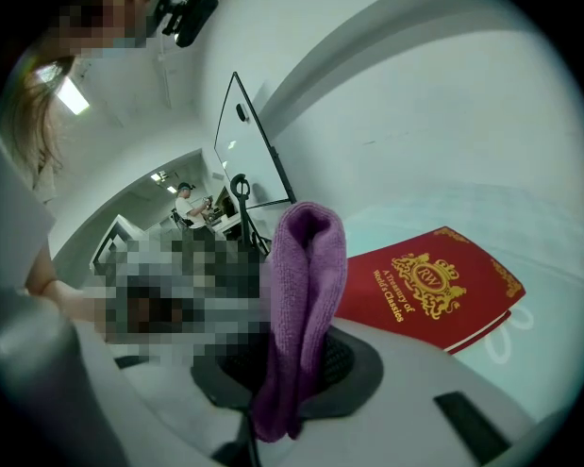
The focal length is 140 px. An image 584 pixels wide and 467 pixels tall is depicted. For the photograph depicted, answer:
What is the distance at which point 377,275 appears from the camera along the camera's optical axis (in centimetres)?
17.1

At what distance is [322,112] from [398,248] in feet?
2.79

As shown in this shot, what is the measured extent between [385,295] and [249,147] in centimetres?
105.2

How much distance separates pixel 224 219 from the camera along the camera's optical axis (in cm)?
213.8

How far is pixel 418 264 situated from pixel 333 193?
0.86m

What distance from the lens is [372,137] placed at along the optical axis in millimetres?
558

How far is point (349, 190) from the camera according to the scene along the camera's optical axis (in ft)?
2.71

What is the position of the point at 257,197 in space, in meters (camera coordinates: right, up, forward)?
(-0.306, 0.316, 1.221)

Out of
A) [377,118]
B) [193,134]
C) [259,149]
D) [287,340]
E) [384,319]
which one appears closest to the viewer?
[287,340]

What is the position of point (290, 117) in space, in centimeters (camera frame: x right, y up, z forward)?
(-1.3, 80.7, 84.3)

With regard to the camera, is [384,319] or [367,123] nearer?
[384,319]

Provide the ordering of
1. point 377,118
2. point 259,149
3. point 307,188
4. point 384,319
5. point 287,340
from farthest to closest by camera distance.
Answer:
point 307,188 > point 259,149 > point 377,118 > point 384,319 > point 287,340

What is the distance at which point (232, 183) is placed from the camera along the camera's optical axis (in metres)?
0.87

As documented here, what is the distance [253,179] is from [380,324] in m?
1.17

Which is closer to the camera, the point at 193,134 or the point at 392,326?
the point at 392,326

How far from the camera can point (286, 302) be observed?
7.5 centimetres

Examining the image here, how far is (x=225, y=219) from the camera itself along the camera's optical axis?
214.4 cm

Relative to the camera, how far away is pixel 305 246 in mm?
92

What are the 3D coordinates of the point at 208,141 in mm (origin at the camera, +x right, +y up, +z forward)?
(-1393, 1552, 1959)

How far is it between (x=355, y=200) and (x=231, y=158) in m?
1.15

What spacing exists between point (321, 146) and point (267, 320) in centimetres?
96.5

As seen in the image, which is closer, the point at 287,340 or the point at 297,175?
the point at 287,340

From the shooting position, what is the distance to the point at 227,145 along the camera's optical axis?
112.3cm
